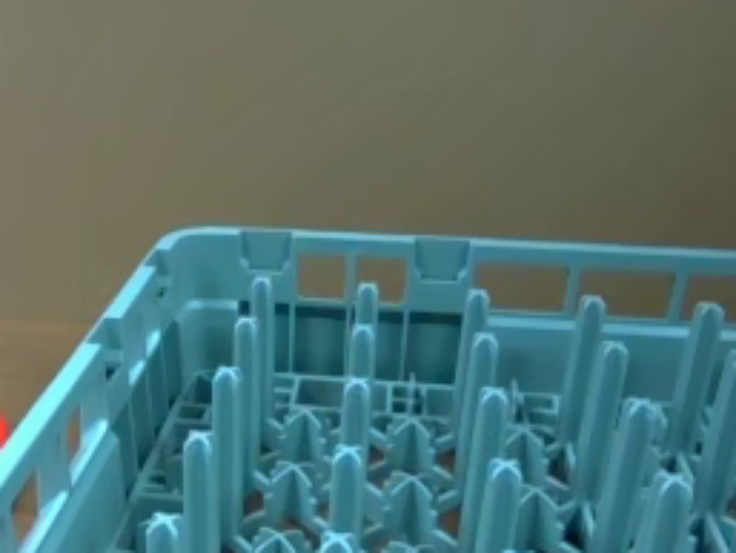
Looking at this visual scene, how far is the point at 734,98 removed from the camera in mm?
592

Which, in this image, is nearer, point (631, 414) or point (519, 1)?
point (631, 414)

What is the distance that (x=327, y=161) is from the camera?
599 mm

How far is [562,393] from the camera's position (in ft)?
1.61

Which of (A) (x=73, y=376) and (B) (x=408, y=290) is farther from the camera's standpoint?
(B) (x=408, y=290)

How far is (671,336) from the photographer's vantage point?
507 mm

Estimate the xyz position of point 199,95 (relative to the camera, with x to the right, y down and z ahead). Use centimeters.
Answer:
(-10.7, -11.3, 58.5)

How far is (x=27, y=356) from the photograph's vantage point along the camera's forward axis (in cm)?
57.7

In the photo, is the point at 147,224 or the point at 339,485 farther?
the point at 147,224

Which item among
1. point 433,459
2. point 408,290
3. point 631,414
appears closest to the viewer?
point 631,414

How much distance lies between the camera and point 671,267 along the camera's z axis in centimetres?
50.3

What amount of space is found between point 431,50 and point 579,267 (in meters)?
0.17

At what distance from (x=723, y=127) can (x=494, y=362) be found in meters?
0.21

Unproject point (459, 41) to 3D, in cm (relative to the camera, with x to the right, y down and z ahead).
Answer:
(5.0, -13.7, 57.8)

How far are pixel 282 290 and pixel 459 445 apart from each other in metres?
0.13

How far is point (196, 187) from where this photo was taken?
23.77 inches

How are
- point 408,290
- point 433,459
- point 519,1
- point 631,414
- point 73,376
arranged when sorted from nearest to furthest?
point 73,376
point 631,414
point 433,459
point 408,290
point 519,1

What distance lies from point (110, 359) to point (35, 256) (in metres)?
0.26

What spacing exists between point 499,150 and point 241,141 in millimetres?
158

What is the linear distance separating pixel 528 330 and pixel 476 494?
0.12 m

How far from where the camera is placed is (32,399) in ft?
1.72

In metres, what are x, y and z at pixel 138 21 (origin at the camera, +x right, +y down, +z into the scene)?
(-0.141, -0.157, 0.570)

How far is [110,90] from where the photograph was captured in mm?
583
